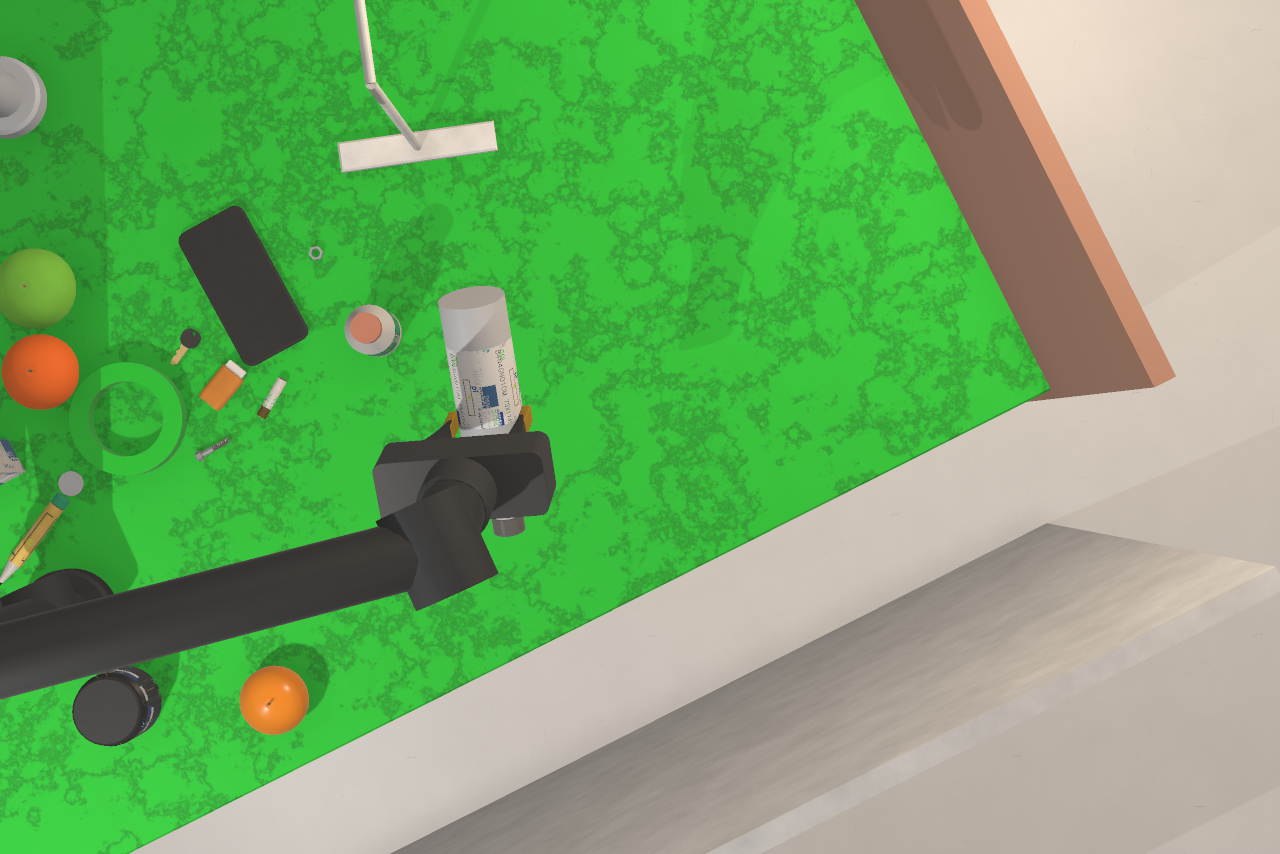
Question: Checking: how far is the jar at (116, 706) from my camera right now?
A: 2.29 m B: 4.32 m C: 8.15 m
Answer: A: 2.29 m

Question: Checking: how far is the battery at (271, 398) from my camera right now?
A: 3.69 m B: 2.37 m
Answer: B: 2.37 m

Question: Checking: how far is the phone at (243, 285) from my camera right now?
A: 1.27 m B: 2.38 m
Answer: B: 2.38 m

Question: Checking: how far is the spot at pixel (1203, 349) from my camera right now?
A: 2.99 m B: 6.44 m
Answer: A: 2.99 m

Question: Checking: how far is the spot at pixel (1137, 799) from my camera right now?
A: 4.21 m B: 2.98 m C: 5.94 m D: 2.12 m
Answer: B: 2.98 m

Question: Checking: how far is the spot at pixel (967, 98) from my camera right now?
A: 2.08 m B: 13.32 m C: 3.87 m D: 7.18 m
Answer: A: 2.08 m

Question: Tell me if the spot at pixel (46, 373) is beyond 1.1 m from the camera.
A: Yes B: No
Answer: A: Yes

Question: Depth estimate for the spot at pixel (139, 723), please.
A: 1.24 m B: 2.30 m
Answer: B: 2.30 m

